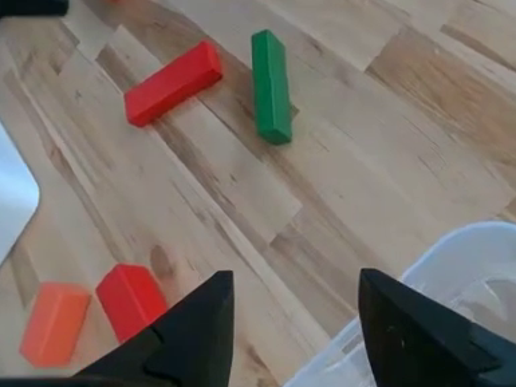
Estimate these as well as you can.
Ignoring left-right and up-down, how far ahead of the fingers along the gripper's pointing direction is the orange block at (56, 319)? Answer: 19.7 cm
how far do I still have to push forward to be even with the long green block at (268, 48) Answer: 22.0 cm
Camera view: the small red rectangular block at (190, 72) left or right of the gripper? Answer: Left
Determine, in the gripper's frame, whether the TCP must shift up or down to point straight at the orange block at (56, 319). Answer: Down
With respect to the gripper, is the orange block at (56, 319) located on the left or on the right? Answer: Left
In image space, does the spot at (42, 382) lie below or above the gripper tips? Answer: Below
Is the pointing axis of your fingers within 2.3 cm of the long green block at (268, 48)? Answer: No
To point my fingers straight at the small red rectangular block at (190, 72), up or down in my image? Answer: Up
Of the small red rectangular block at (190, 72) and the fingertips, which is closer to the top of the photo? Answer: The small red rectangular block at (190, 72)
